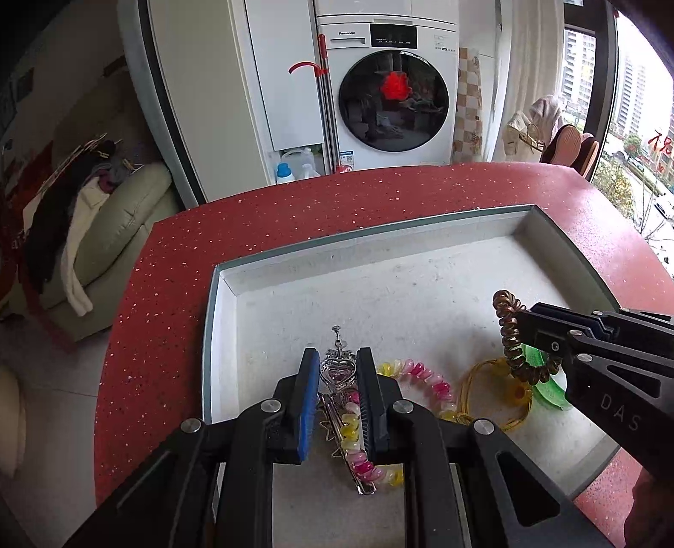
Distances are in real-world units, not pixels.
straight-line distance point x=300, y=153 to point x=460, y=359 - 46.5in
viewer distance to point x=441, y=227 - 7.6in
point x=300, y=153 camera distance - 44.2in
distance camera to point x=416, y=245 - 7.9in
